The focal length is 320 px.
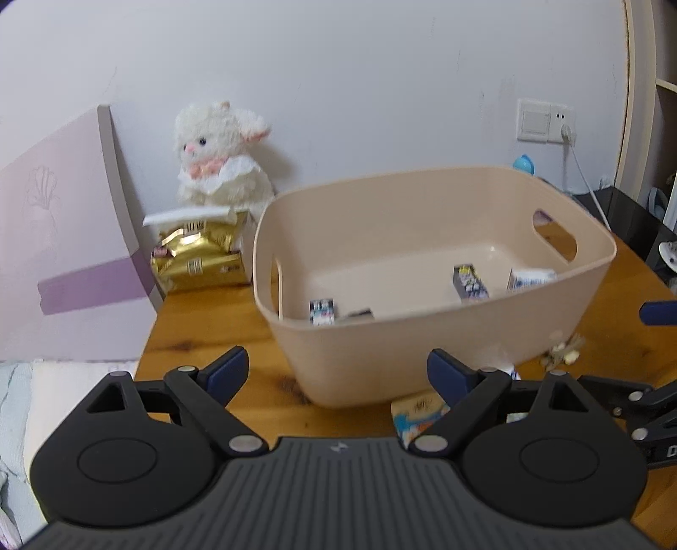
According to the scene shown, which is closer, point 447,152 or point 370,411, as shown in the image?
point 370,411

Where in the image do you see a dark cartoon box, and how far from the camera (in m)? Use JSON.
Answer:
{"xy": [469, 283], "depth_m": 0.312}

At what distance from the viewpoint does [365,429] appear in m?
0.231

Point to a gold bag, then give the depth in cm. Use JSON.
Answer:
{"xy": [199, 258], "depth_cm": 37.2}

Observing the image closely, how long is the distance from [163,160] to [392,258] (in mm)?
450

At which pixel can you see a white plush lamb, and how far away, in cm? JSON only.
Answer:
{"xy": [220, 157], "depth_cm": 41.2}

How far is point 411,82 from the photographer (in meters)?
0.467

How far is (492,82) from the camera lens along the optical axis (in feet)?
1.535

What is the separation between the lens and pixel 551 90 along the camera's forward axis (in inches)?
18.57

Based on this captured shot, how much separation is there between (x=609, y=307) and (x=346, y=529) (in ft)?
1.353

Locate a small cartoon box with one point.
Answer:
(322,312)

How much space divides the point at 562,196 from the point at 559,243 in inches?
6.84

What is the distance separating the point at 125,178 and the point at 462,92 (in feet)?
2.175

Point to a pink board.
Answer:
(64,262)

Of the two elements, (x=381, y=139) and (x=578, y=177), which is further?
(x=578, y=177)

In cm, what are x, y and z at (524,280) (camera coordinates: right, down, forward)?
(15.4, 0.4, 23.3)

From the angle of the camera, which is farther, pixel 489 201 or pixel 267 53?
pixel 267 53

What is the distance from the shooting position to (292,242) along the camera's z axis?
34.0 centimetres

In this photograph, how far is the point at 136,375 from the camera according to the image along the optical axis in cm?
28.7

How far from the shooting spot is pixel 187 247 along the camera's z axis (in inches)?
14.81

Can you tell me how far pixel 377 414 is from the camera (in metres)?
0.240

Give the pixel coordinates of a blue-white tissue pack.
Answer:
(529, 279)

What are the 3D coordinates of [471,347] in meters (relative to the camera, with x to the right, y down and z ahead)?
(0.090, 0.050, 0.201)
